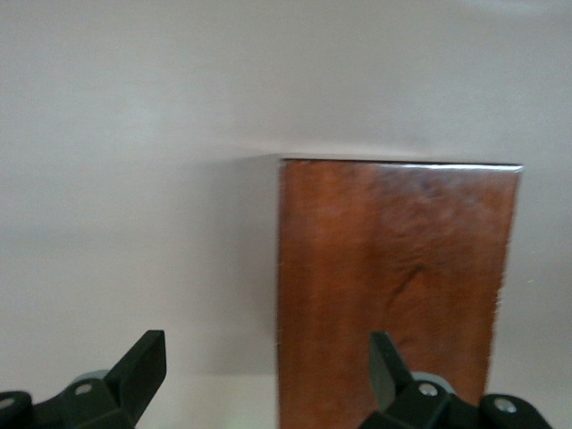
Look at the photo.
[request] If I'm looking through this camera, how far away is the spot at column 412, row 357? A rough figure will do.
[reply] 16 inches
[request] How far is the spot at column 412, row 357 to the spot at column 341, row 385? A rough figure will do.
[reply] 4 inches
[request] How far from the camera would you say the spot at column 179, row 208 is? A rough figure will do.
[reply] 23 inches
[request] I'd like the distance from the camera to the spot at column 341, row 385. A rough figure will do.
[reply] 16 inches
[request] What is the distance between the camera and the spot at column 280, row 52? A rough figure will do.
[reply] 21 inches
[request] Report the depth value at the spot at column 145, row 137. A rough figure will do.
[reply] 22 inches
